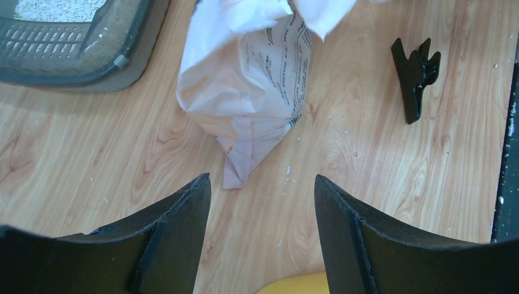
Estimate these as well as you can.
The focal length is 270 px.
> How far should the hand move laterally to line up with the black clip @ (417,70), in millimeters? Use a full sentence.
Lining my fingers up with the black clip @ (417,70) takes a sideways move of 160 mm right.
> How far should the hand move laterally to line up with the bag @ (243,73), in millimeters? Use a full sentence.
Lining my fingers up with the bag @ (243,73) takes a sideways move of 13 mm left.
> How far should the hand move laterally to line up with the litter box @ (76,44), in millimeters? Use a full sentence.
Lining my fingers up with the litter box @ (76,44) takes a sideways move of 200 mm left.
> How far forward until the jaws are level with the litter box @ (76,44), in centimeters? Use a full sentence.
The forward offset of the litter box @ (76,44) from the gripper's fingertips along the approach axis is 18.3 cm.
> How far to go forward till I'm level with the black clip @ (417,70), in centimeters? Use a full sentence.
The axial distance from the jaws to the black clip @ (417,70) is 15.6 cm.
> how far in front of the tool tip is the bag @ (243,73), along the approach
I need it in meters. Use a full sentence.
The approach depth from the fingertips to the bag @ (243,73) is about 0.072 m.
